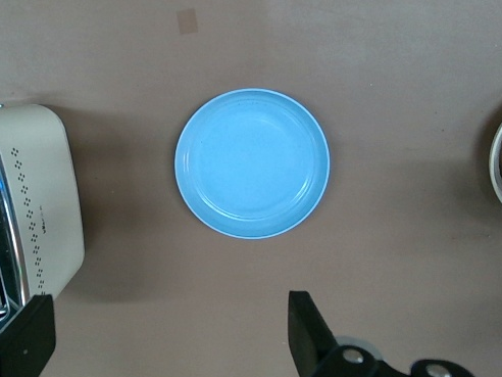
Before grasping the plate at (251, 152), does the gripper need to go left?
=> no
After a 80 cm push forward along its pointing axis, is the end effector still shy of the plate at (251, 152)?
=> no
